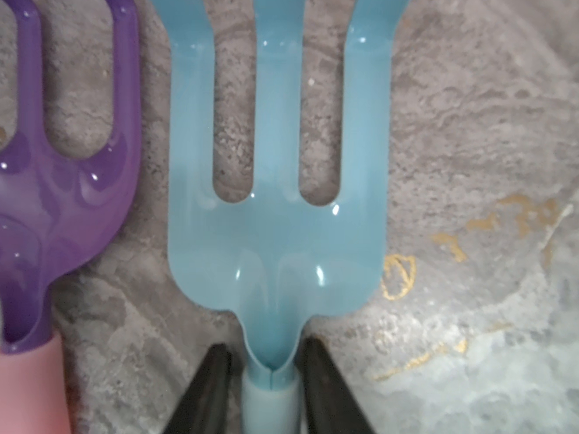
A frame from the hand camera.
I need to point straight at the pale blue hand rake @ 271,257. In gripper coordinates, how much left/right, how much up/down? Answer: Move the gripper 0.2 cm right and 3.0 cm up.
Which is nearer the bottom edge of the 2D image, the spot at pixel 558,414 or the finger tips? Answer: The spot at pixel 558,414 is nearer the bottom of the 2D image than the finger tips.
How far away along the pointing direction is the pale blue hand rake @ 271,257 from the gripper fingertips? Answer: Close to 0.8 cm.
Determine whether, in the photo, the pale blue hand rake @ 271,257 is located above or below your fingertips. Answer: In the photo, the pale blue hand rake @ 271,257 is above the fingertips.
